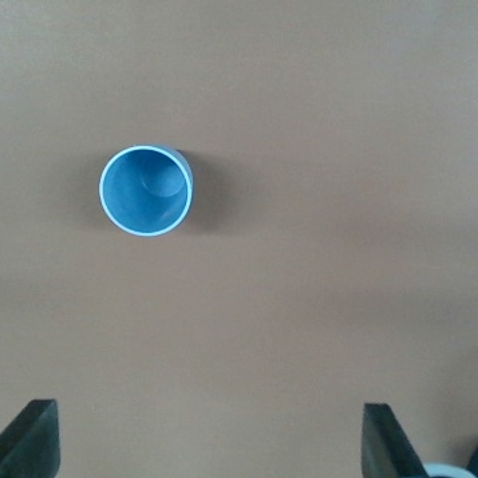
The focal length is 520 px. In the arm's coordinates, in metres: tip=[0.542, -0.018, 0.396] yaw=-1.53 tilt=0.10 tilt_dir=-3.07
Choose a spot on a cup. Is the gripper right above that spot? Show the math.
Cup: pixel (146, 181)
Spot straight below the gripper: (234, 204)
Gap right in the picture ≈ -0.092 m
Gap up in the picture ≈ 0.027 m
Picture right, in the arm's axes = (cos(yaw), sin(yaw)) = (cos(-1.53), sin(-1.53)) = (0.041, -0.999)
Picture up, in the arm's axes = (-sin(yaw), cos(yaw)) = (0.999, 0.041)
Move = gap right × picture right + gap up × picture up = -0.092 × (0.041, -0.999) + 0.027 × (0.999, 0.041) = (0.023, 0.093) m
Goal = tip + move = (0.542, -0.018) + (0.023, 0.093) = (0.565, 0.075) m
Length of the move = √(0.023² + 0.093²) = 0.096 m
Lined up (within 0.02 m)? 0.096 ≥ 0.02, so no
